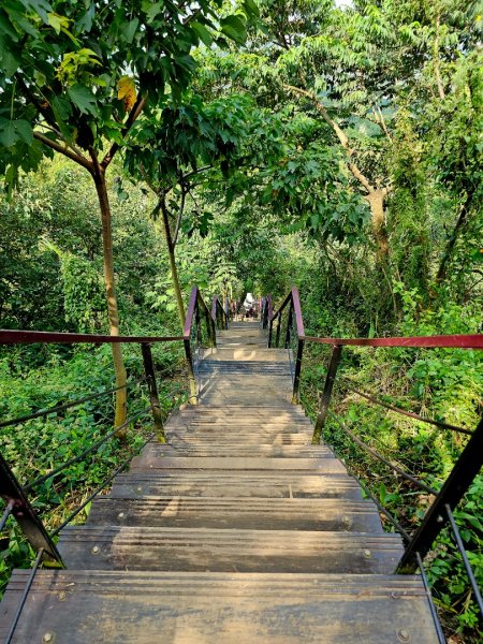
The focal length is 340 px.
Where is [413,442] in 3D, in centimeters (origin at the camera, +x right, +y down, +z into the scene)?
(160, 112, 320)

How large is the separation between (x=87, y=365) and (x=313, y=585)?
500 cm

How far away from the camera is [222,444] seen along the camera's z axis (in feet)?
8.97

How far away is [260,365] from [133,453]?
286cm

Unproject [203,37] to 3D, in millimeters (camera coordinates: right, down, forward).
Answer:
(-192, -1439, 1738)

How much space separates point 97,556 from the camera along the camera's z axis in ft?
4.59

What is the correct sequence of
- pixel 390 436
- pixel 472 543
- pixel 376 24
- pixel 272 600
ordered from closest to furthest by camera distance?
pixel 272 600 → pixel 472 543 → pixel 390 436 → pixel 376 24

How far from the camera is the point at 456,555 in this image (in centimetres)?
220

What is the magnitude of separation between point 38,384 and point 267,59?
7.38m

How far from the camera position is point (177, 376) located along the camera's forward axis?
20.1 feet

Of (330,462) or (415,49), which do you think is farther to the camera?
(415,49)

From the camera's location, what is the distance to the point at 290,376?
507 cm

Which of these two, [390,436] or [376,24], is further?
[376,24]

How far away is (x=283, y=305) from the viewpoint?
5504 millimetres

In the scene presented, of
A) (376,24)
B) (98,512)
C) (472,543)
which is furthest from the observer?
(376,24)

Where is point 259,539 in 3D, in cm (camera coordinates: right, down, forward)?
(7, 91, 144)

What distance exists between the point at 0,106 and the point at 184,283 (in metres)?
5.47

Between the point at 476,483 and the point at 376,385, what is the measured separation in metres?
2.00

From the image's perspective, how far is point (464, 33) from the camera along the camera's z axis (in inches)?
247

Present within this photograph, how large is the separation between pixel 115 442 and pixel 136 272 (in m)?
6.71

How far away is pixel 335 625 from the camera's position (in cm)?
102

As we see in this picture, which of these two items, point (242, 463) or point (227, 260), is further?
point (227, 260)

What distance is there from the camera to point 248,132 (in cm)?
352
